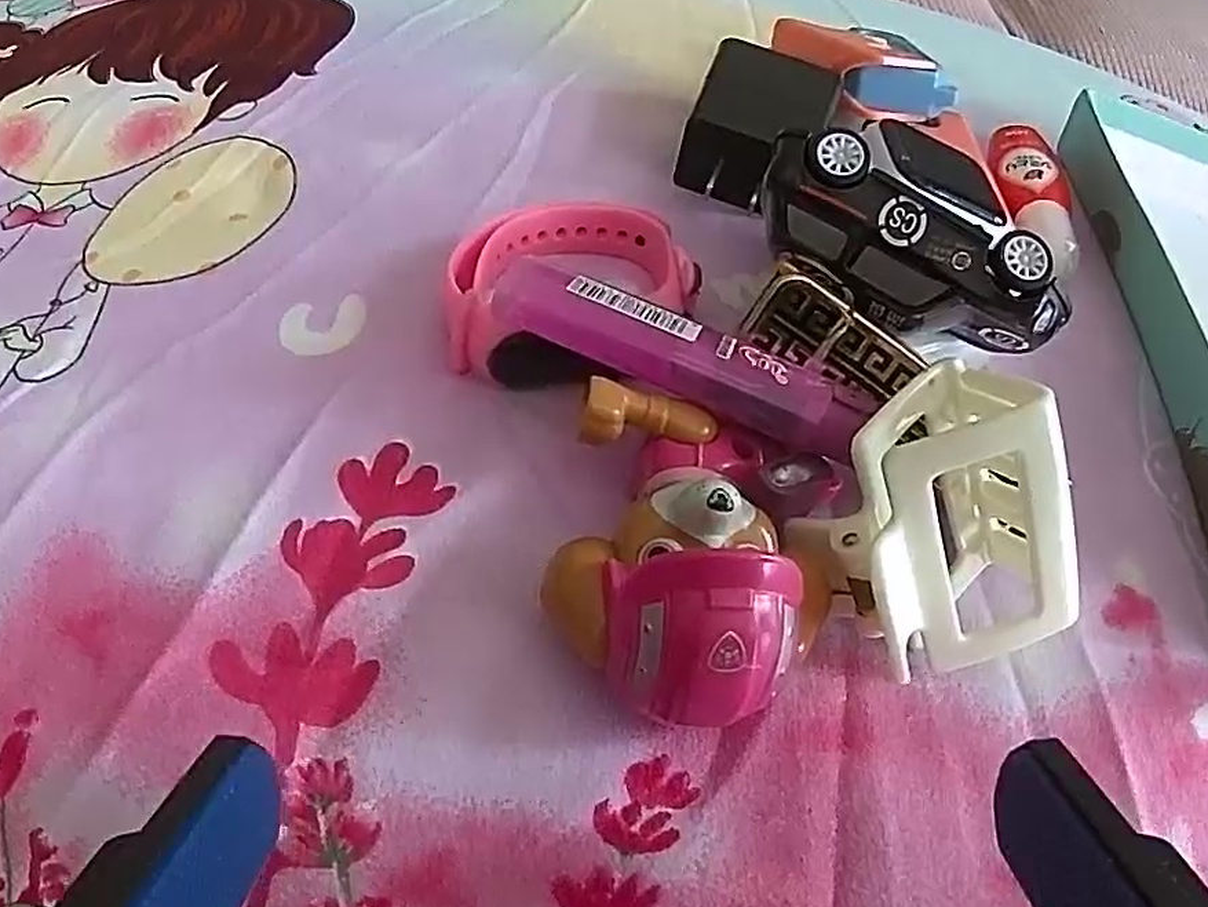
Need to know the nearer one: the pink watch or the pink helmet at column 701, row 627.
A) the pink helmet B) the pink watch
A) the pink helmet
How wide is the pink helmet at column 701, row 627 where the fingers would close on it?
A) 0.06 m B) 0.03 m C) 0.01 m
B) 0.03 m
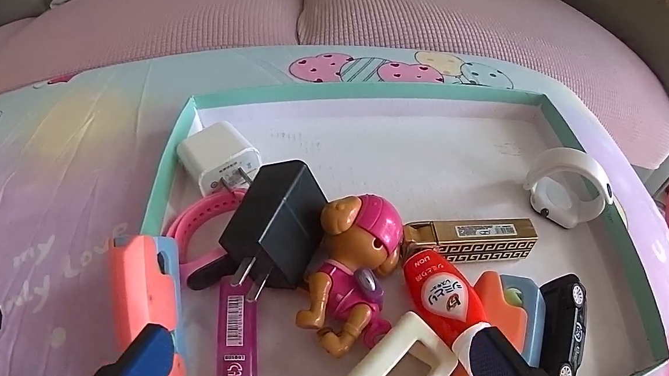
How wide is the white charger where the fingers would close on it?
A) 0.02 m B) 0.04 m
B) 0.04 m
